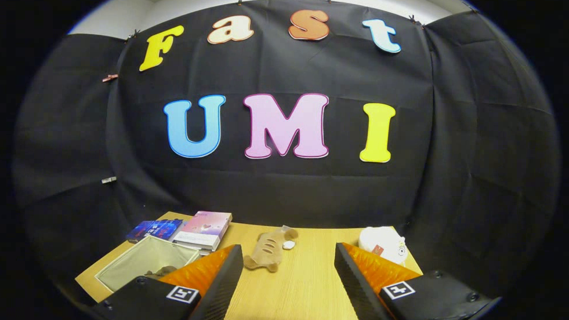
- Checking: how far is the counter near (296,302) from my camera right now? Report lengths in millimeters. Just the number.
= 367
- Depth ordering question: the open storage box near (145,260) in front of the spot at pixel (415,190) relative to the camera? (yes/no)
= yes
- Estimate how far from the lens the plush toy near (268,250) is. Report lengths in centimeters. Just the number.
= 54.2
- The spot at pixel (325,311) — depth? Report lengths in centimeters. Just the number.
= 32.1
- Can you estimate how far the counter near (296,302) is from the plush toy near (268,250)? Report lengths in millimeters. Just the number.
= 218
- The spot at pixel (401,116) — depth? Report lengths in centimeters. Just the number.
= 77.7
